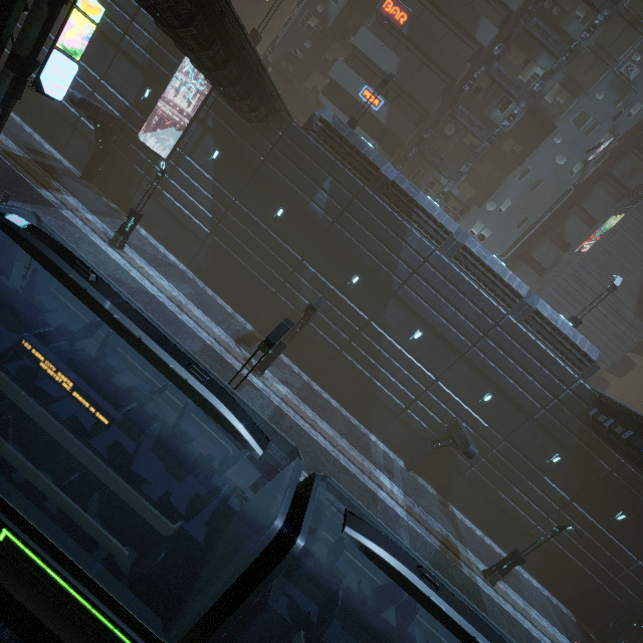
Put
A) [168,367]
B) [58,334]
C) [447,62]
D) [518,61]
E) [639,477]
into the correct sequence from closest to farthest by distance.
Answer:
[168,367]
[58,334]
[639,477]
[447,62]
[518,61]

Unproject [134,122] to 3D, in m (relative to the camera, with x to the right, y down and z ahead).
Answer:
(-12.49, -13.30, 21.44)

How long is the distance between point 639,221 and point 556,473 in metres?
22.8

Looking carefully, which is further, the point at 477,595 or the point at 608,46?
the point at 608,46

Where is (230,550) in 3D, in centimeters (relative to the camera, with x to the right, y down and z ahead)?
(-167, 420, 591)

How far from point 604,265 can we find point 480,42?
70.4ft

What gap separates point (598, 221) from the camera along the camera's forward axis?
100 feet

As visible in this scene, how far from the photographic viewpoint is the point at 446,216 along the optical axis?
66.9ft

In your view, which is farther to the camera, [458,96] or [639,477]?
[458,96]

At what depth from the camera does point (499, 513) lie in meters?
22.4

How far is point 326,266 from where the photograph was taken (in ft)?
70.0

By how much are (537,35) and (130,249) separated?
3509cm

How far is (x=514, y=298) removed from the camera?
20125mm

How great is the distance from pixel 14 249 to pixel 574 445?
2839cm

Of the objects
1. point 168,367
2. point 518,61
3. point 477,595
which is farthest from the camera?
point 518,61

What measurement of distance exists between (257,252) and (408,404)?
14492mm

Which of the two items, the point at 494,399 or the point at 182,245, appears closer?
the point at 494,399

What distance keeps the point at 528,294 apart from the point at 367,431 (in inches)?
546

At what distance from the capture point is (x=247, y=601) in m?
5.02

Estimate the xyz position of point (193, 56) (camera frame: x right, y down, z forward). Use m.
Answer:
(-5.40, -11.16, 13.55)

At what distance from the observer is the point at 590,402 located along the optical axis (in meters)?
20.1

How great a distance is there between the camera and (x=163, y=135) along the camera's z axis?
21.4m

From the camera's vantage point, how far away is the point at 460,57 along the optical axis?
26.1 metres
